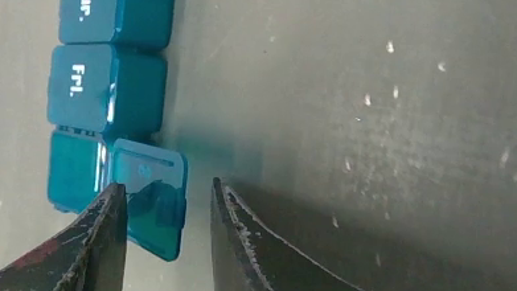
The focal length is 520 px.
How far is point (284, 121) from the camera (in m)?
0.137
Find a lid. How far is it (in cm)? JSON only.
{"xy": [152, 172], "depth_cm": 14.8}
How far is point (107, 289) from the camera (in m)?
0.106
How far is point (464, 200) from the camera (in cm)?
10.1
